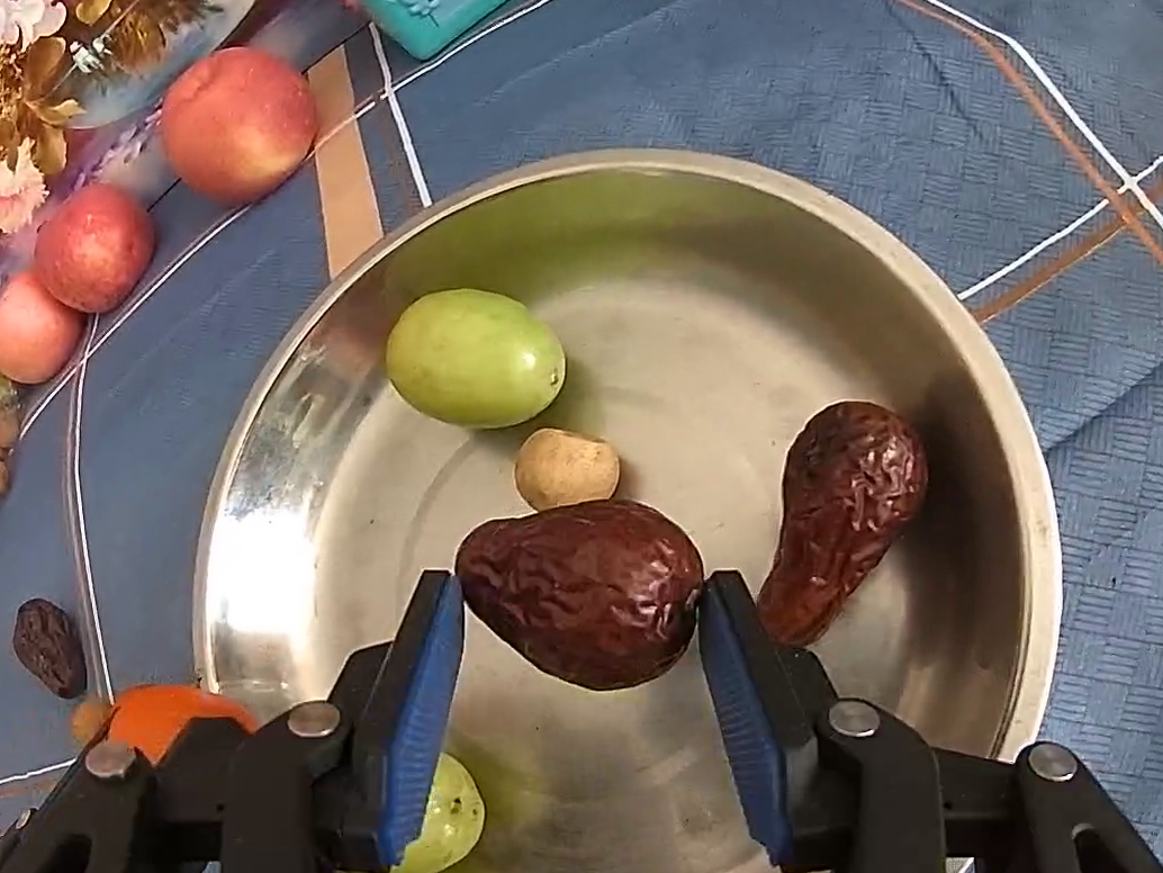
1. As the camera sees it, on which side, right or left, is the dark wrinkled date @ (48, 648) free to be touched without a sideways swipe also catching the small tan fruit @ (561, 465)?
left
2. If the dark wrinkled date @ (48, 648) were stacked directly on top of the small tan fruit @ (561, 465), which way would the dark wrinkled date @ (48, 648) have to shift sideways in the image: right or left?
right
